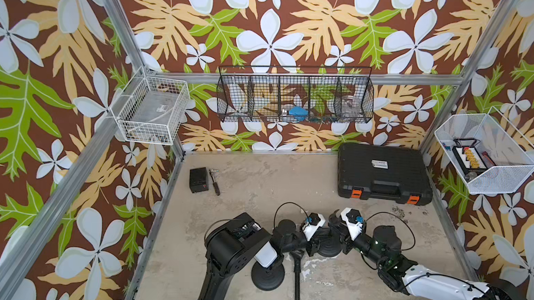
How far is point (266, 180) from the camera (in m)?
1.129
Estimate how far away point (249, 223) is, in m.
0.622
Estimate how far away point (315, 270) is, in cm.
87.8
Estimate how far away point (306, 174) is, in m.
1.150
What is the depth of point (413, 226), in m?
0.987
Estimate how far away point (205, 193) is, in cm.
107.6
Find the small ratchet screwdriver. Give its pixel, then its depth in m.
(212, 171), 1.135 m
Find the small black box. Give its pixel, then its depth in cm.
(198, 180), 107.7 cm
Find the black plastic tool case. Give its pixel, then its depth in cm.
(379, 170), 107.6 cm
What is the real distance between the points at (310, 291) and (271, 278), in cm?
13.6
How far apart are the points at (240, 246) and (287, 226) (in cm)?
24.8
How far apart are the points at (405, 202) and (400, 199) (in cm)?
4.6
